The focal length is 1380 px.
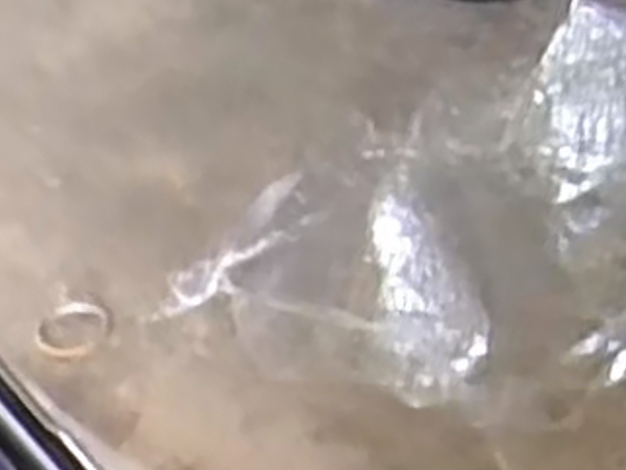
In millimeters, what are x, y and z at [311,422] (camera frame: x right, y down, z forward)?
(-2, 187, 1372)

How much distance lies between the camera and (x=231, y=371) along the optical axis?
4.732 feet

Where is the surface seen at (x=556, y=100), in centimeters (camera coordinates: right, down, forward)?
(29.6, -16.4, 166.8)

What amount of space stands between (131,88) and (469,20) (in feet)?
1.64

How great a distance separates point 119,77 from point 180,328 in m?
0.64

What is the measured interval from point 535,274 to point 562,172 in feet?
0.63

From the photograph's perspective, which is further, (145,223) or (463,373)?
(145,223)

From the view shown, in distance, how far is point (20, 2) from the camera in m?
2.21

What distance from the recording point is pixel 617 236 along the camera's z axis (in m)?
1.56

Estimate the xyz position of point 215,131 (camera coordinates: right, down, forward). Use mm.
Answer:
(-132, -140, 1897)

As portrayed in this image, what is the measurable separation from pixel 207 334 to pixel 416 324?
236 mm

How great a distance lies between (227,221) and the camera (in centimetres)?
169.9

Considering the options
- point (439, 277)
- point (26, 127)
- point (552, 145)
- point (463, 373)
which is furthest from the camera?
point (26, 127)

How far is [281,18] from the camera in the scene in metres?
2.16

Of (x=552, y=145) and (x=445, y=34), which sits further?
(x=445, y=34)

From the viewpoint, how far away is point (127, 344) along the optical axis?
60.31 inches

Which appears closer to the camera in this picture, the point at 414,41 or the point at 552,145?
the point at 552,145

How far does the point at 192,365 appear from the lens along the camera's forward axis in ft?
4.80

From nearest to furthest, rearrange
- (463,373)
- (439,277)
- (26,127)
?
(463,373) < (439,277) < (26,127)

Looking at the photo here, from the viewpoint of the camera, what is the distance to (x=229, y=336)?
1.48 m

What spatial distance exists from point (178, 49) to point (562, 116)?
26.93 inches

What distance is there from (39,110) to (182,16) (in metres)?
0.33

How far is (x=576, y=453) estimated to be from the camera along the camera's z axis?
1287 mm
